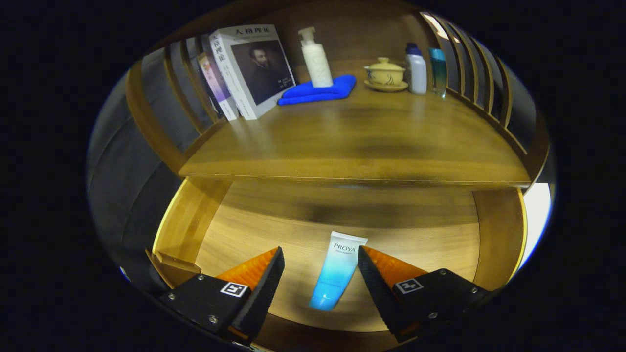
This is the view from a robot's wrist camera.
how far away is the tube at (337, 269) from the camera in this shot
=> It's 159 mm away.
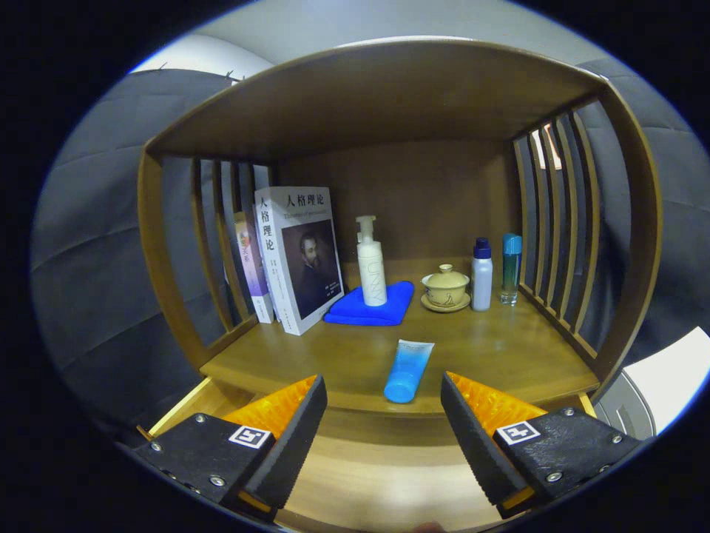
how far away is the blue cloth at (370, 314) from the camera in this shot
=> It's 376 mm away.
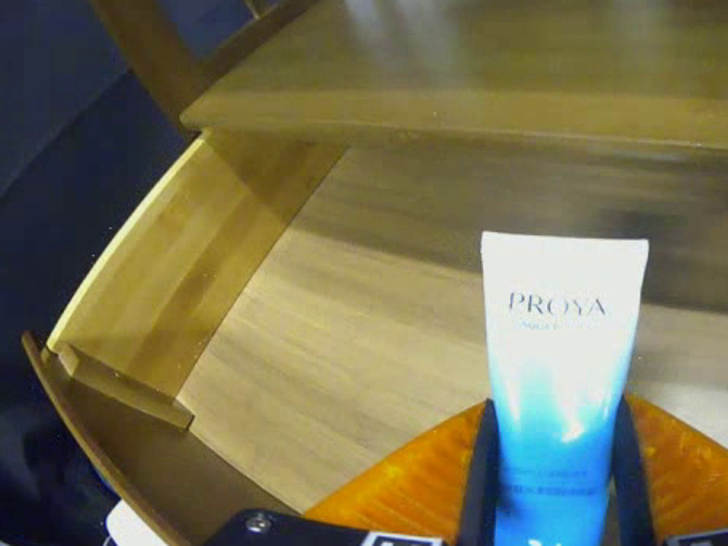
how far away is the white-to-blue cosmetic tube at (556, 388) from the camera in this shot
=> It's 126 mm away.
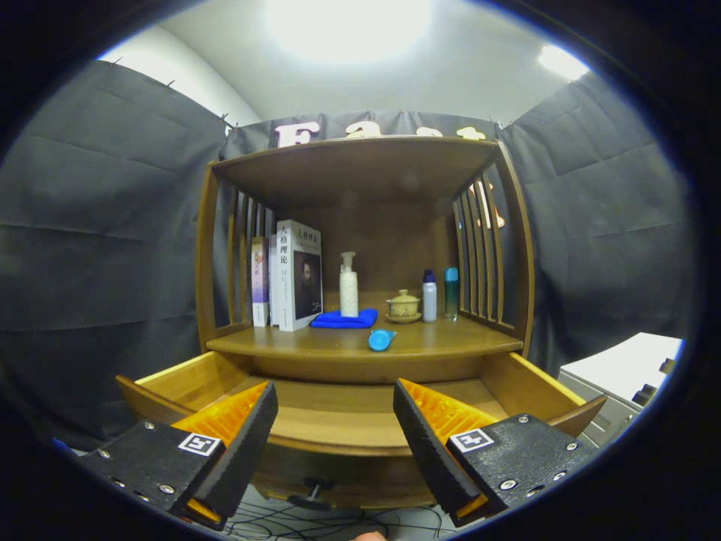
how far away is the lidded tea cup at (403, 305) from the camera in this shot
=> It's 530 mm away.
